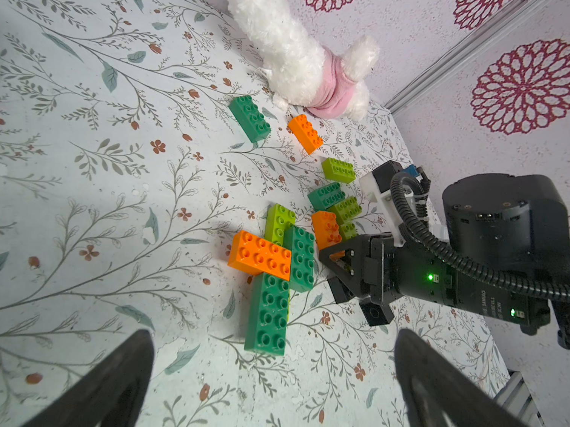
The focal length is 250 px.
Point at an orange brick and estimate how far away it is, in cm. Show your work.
Position in the image: (261, 254)
Opposite edges: (232, 246), (290, 270)
Span in the image = √((290 − 232)² + (270 − 246)²) = 63 px
Actual span ≈ 6.6 cm
Depth = focal length × actual span ÷ span in the image = 250 × 6.6 ÷ 63 = 26.2 cm
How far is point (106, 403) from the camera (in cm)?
6.9
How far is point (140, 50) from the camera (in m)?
0.326
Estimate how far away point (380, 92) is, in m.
0.791
